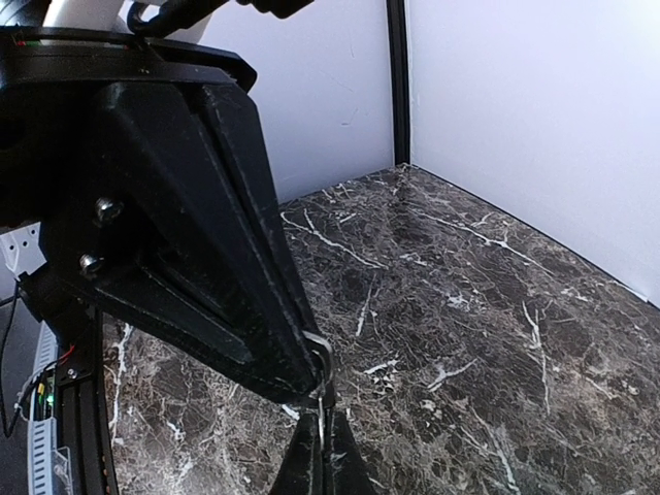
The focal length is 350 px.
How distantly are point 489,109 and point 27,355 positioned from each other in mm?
908

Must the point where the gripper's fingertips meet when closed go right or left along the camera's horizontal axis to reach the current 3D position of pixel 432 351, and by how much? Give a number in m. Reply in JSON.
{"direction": "right", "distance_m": 0.129}

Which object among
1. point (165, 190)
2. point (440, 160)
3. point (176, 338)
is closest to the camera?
point (165, 190)

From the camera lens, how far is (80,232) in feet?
0.242

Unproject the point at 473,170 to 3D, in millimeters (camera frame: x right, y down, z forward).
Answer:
(317, -160, 670)

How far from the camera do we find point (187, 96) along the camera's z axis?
0.077m

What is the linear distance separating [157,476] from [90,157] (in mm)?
349

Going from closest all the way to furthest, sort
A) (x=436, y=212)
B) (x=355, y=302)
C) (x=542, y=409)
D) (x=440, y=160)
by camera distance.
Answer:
(x=542, y=409)
(x=355, y=302)
(x=436, y=212)
(x=440, y=160)

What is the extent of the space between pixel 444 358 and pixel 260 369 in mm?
342

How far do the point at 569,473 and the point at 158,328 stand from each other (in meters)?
0.367

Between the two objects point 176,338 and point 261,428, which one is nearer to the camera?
point 176,338

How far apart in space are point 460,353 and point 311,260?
26.6 centimetres

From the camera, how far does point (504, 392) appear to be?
31.9 centimetres

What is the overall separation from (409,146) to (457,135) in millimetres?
168

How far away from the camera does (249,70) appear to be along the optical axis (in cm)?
11.7

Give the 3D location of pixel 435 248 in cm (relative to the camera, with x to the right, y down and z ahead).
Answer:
(18.2, -0.1, 53.6)

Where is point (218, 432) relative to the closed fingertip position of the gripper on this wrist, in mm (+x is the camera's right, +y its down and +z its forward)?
(-106, 138, 228)

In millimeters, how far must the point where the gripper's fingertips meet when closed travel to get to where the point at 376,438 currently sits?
253

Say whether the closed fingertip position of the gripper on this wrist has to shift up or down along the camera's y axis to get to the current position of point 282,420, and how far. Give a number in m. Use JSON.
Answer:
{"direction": "down", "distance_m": 0.123}

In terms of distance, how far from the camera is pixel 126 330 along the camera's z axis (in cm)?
45.2

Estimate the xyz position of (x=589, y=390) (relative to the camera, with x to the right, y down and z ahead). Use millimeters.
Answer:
(300, 158, 293)

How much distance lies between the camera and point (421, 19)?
2.035 feet

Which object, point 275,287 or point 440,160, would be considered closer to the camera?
point 275,287

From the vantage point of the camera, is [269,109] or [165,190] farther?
[269,109]

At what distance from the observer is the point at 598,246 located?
459 millimetres

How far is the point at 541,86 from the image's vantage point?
0.456 meters

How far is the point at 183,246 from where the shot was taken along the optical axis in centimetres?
6.8
